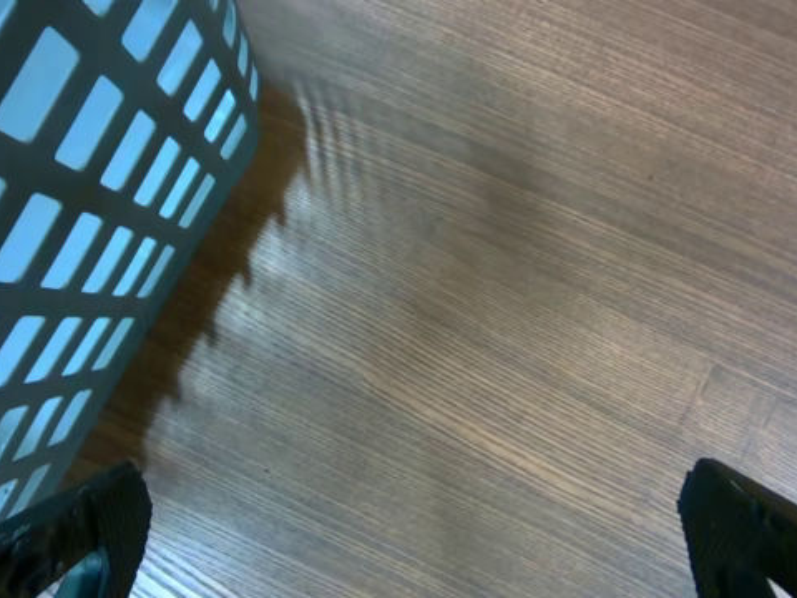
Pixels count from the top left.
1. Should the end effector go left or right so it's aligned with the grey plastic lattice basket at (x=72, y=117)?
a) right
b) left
b
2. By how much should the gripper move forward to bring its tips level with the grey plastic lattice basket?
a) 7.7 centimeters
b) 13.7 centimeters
a
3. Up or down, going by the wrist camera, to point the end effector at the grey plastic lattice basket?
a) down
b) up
b
